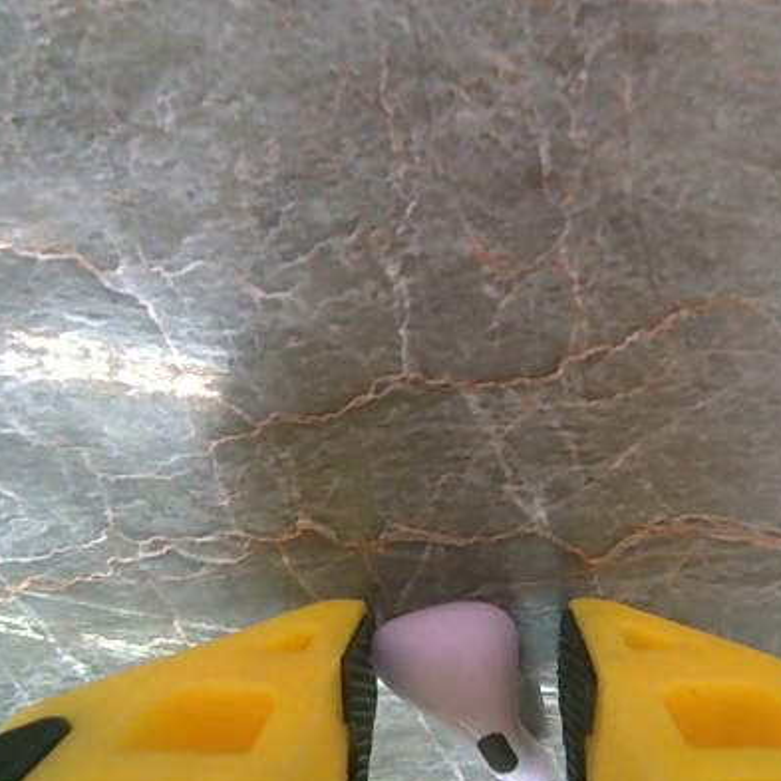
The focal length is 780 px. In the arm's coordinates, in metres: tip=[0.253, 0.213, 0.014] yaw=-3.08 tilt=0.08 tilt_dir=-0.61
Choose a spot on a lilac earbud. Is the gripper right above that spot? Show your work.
Lilac earbud: at (446, 656)
Going straight down, the gripper lands at: (468, 633)
Error right in the picture ≈ -0.002 m
Error up in the picture ≈ 0.001 m
Picture right, in the arm's axes = (cos(yaw), sin(yaw)) = (cos(-3.08), sin(-3.08)) = (-0.998, -0.062)
Picture up, in the arm's axes = (-sin(yaw), cos(yaw)) = (0.062, -0.998)
Move = error right * picture right + error up * picture up = -0.002 * (-0.998, -0.062) + 0.001 * (0.062, -0.998) = (0.002, -0.001) m
Target = tip + move = (0.253, 0.213) + (0.002, -0.001) = (0.255, 0.212) m
Distance to move = sqrt(0.002^2 + (-0.001)^2) = 0.002 m
Lined up (within 0.02 m)? 0.002 < 0.02, so yes
